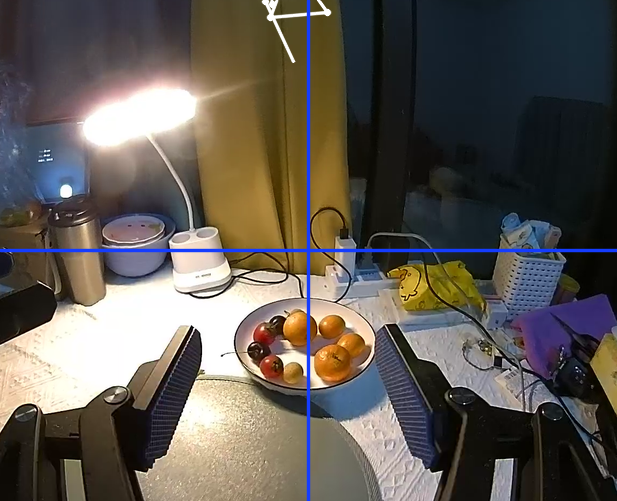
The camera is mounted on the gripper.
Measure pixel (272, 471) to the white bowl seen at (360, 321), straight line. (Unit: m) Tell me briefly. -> Somewhere around 0.240 metres.
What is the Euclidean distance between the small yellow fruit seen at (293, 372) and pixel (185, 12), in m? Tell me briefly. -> About 0.568 metres.
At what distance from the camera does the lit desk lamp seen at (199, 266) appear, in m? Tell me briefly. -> Roughly 0.564 metres from the viewpoint.
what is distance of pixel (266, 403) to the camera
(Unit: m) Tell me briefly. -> Somewhere near 0.338 metres.
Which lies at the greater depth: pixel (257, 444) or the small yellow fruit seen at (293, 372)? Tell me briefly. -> The small yellow fruit seen at (293, 372) is more distant.
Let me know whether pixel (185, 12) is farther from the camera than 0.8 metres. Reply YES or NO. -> NO
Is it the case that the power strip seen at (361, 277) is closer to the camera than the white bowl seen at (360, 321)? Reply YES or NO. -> NO
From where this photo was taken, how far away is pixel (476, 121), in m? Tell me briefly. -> Roughly 0.537 metres from the viewpoint.
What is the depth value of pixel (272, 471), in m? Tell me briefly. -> The depth is 0.260 metres.
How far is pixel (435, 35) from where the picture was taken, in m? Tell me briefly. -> Maybe 0.465 metres.
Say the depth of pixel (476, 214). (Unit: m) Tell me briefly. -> About 0.624 metres from the camera.
